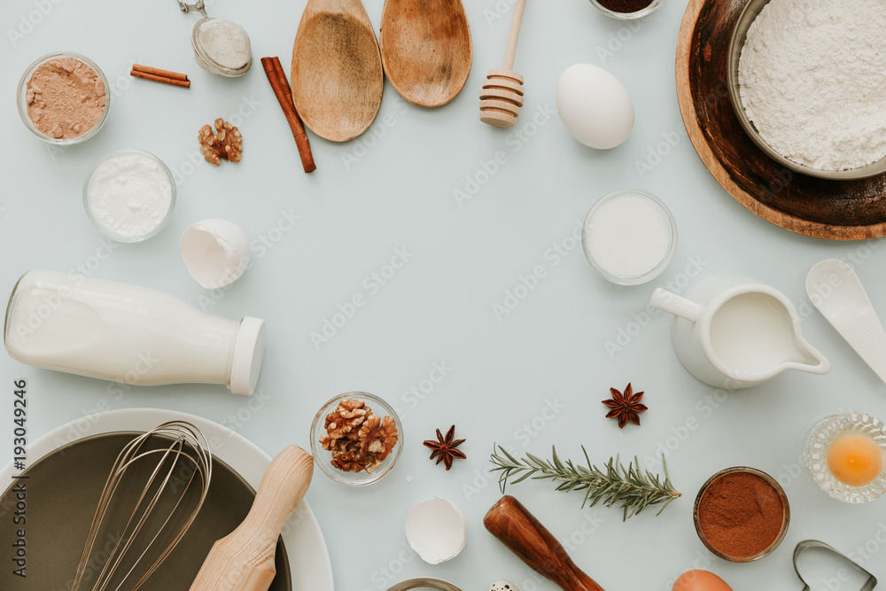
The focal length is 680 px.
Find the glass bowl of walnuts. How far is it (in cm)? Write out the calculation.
Pixel: (356, 439)
Edges: (353, 486), (361, 392)
Span in the image = √((361 − 353)² + (486 − 392)²) = 94 px
Physical span ≈ 6.0 cm
Depth = focal length × physical span ÷ span in the image = 680 × 6.0 ÷ 94 = 43.4 cm
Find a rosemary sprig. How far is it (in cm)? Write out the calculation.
Pixel: (590, 479)
Edges: (489, 458), (680, 495)
Span in the image = √((680 − 489)² + (495 − 458)²) = 195 px
Physical span ≈ 12.4 cm
Depth = focal length × physical span ÷ span in the image = 680 × 12.4 ÷ 195 = 43.2 cm
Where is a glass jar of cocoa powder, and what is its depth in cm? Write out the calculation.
Pixel: (742, 514)
Edges: (696, 496), (786, 532)
Span in the image = √((786 − 696)² + (532 − 496)²) = 97 px
Physical span ≈ 6.0 cm
Depth = focal length × physical span ÷ span in the image = 680 × 6.0 ÷ 97 = 42.1 cm
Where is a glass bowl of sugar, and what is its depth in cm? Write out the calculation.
Pixel: (629, 237)
Edges: (614, 283), (644, 190)
Span in the image = √((644 − 614)² + (283 − 190)²) = 98 px
Physical span ≈ 6.1 cm
Depth = focal length × physical span ÷ span in the image = 680 × 6.1 ÷ 98 = 42.3 cm
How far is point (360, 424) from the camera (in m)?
0.429
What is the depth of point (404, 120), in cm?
45.5
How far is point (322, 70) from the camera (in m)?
0.450
